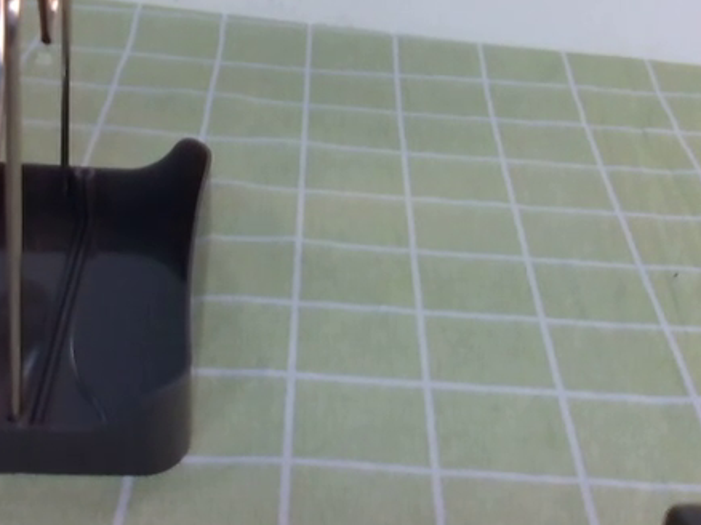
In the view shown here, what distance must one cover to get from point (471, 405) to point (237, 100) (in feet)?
0.728

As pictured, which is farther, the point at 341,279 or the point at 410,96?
the point at 410,96

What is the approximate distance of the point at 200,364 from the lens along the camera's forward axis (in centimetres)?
34.9

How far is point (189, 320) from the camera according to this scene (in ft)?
1.134

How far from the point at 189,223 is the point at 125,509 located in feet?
0.437

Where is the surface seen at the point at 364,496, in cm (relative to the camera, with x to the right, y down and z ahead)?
(0.4, 7.6, 31.3)

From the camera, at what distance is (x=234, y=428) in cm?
32.8

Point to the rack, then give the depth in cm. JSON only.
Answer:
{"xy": [125, 311], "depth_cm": 36.7}

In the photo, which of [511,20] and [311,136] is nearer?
[311,136]

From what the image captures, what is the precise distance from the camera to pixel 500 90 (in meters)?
0.541

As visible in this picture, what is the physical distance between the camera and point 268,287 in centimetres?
38.7

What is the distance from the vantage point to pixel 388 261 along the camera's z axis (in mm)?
410

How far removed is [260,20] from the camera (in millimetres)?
568

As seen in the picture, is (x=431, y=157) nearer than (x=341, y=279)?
No

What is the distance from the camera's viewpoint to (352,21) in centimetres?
57.1

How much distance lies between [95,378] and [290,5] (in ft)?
0.980

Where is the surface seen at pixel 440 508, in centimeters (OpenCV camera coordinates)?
(3.0, 8.0, 31.4)

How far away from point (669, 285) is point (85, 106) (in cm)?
28.3
